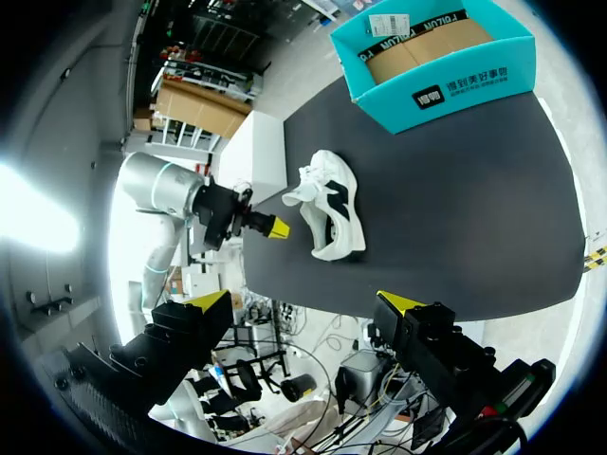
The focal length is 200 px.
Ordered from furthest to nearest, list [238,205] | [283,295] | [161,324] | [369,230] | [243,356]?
[243,356] > [283,295] > [369,230] > [238,205] > [161,324]

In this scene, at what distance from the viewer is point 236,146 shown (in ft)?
2.463

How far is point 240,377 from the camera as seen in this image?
1896 millimetres

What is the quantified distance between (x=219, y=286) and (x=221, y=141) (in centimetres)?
338.1

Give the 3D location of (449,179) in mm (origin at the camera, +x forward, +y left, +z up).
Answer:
(306, -275, 83)

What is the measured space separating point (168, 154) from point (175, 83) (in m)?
2.461

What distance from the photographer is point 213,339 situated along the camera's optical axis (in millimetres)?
87

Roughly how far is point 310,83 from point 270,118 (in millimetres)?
1724

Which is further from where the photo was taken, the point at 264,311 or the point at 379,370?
the point at 264,311

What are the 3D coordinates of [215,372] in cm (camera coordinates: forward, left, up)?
(144.3, 88.7, -148.1)

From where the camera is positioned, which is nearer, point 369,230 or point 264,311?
point 369,230

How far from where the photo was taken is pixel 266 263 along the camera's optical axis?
784mm

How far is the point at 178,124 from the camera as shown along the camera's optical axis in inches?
142.46

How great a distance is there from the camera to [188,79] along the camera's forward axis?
7.353 feet

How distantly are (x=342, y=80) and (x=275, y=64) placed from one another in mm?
3238

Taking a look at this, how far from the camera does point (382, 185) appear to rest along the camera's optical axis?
423 millimetres

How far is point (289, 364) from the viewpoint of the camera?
1.839 meters

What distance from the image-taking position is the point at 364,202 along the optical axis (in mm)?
457

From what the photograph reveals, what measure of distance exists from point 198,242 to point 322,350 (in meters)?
1.631

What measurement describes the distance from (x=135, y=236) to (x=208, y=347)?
15.093 ft

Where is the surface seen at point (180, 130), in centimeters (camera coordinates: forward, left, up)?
(378.5, 299.2, 224.0)

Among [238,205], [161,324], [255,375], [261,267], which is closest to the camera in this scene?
[161,324]

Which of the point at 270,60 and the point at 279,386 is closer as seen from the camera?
the point at 279,386
